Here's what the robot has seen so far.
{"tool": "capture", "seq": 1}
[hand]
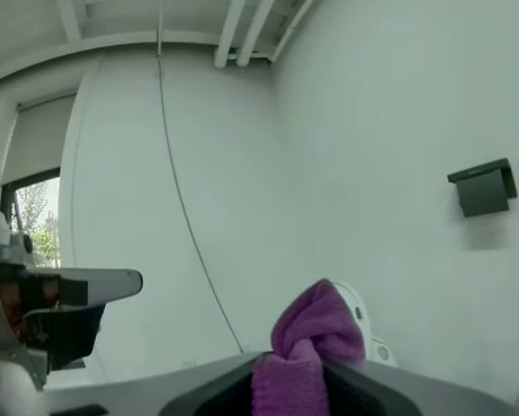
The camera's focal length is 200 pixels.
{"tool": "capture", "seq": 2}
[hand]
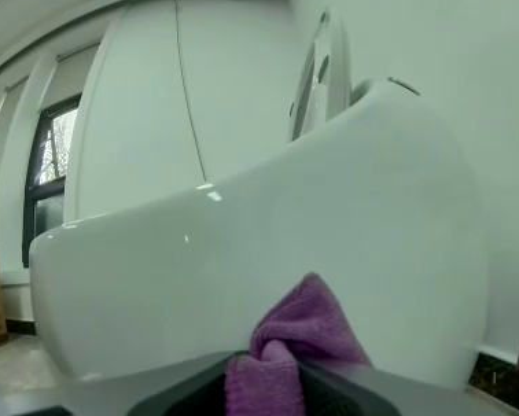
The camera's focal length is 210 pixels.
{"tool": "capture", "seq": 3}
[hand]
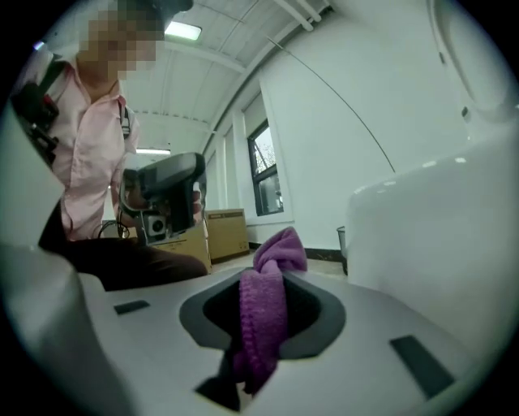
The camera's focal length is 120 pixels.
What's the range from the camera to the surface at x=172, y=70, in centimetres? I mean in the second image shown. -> 120.7
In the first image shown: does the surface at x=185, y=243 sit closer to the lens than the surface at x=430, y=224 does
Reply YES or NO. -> NO
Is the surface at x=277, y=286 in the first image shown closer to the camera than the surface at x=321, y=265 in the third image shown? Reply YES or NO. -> NO
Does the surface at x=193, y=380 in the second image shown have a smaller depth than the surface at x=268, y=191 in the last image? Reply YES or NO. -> YES
